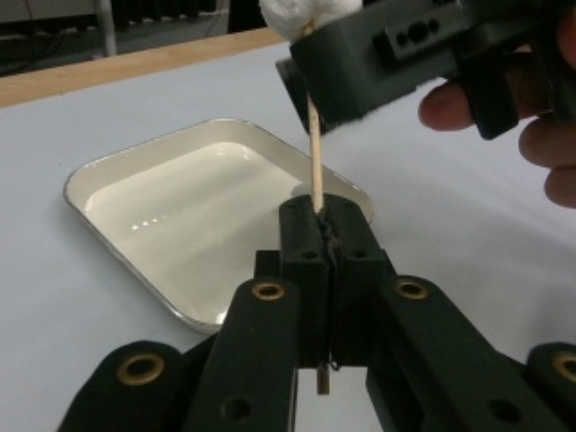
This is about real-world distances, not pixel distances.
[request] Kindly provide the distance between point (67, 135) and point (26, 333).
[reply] approx. 16.9 cm
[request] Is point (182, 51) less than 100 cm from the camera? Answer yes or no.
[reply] yes
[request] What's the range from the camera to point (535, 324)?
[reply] approx. 23.0 cm
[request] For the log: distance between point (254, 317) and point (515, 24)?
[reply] approx. 11.3 cm
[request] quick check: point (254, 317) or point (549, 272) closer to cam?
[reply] point (254, 317)
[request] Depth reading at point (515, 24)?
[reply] approx. 11.4 cm
